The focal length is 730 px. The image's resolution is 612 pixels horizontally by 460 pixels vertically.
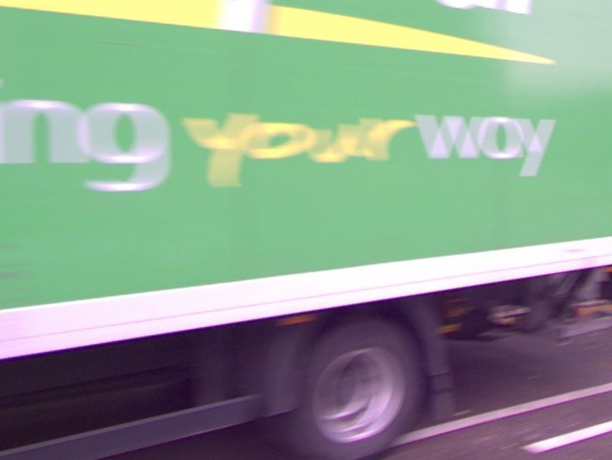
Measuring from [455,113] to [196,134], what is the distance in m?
1.34

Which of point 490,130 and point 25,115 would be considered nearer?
point 25,115

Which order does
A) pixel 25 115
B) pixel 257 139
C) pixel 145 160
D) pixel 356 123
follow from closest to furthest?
pixel 25 115 < pixel 145 160 < pixel 257 139 < pixel 356 123

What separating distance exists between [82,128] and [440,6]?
1.77 metres

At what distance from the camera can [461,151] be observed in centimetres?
369

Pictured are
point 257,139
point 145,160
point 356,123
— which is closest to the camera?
point 145,160

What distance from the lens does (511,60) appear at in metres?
3.83

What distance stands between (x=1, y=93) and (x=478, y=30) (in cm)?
222

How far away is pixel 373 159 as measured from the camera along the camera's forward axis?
11.3ft

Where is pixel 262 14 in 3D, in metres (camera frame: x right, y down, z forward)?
(-0.18, -0.88, 3.15)

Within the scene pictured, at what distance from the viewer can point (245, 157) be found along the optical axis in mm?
3163

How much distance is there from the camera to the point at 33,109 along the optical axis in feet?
9.14

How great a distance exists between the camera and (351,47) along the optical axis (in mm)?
3337

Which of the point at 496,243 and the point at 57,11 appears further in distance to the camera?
the point at 496,243

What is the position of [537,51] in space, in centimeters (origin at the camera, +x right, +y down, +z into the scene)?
(129, -96, 392)

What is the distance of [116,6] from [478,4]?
5.96ft

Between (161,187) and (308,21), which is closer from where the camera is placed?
(161,187)

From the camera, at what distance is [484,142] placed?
12.4 ft

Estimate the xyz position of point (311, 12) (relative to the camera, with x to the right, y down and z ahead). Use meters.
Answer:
(0.03, -0.93, 3.27)

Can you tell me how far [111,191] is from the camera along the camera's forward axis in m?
2.92

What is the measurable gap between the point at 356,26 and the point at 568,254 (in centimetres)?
183

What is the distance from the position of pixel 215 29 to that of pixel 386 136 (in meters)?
0.93

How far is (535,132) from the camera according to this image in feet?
13.0
